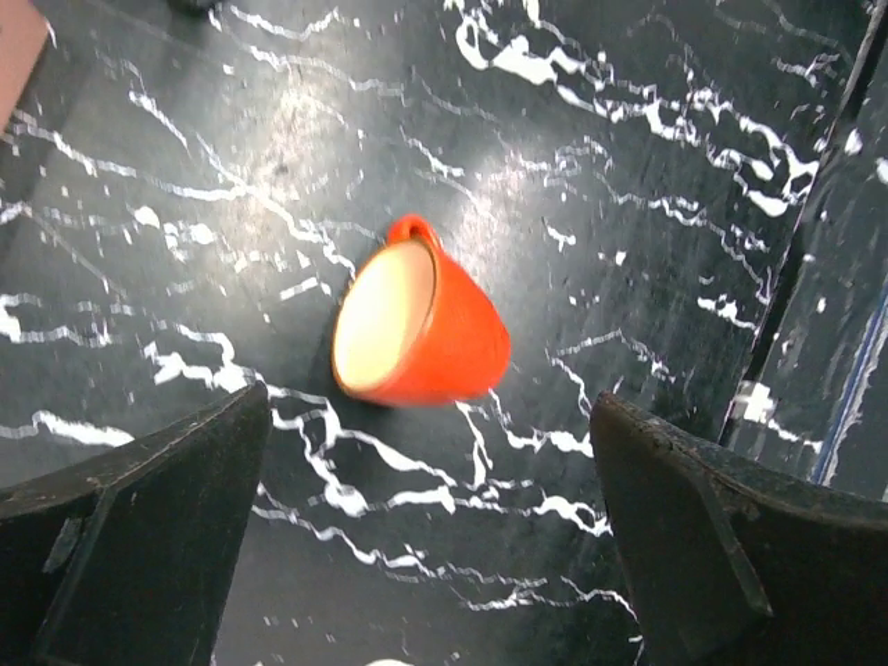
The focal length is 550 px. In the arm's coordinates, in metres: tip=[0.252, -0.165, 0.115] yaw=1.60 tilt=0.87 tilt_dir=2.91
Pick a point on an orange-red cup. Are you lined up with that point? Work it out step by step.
Orange-red cup: pixel (421, 339)
Where the gripper would land if it went straight down: (395, 386)
Gap right in the picture ≈ 0.006 m
Gap up in the picture ≈ 0.017 m
Picture right, in the arm's axes = (cos(yaw), sin(yaw)) = (cos(1.60), sin(1.60)) = (-0.029, 1.000)
Picture up, in the arm's axes = (-sin(yaw), cos(yaw)) = (-1.000, -0.029)
Move = gap right × picture right + gap up × picture up = 0.006 × (-0.029, 1.000) + 0.017 × (-1.000, -0.029) = (-0.017, 0.006) m
Target = tip + move = (0.252, -0.165) + (-0.017, 0.006) = (0.235, -0.159) m
Length of the move = √((-0.017)² + 0.006²) = 0.018 m
Lined up (within 0.02 m)? 0.018 < 0.02, so yes
